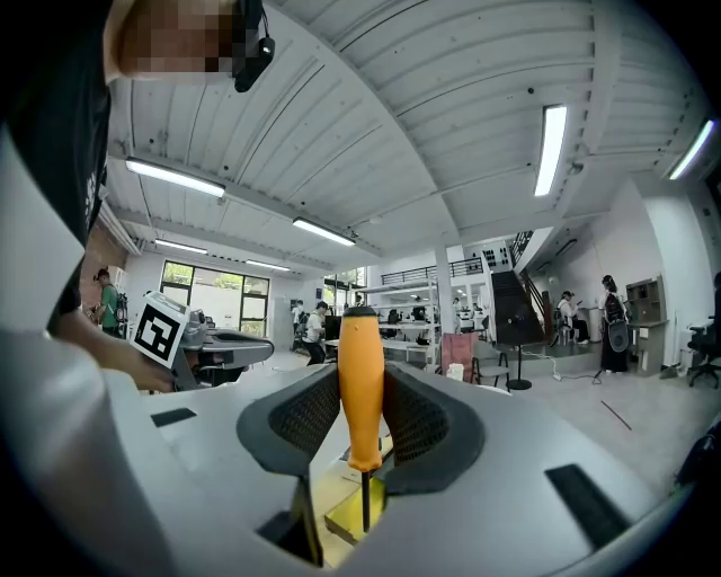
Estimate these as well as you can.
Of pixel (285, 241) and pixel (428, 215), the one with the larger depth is pixel (285, 241).
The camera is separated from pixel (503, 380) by 2.29 m.
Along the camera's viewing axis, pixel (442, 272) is 3.32 m out.
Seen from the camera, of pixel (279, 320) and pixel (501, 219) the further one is pixel (279, 320).
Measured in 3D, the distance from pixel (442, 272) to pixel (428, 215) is 1.19 m.
